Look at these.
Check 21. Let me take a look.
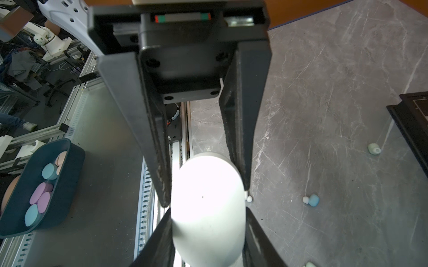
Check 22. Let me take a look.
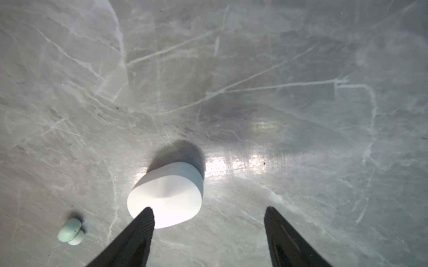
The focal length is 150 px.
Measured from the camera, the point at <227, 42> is 4.0 inches away.
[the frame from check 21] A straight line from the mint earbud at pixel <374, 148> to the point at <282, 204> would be 8.0 inches long.
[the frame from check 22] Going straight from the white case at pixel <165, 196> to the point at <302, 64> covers 5.1 inches.
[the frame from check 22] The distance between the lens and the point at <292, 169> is 5.0 inches.
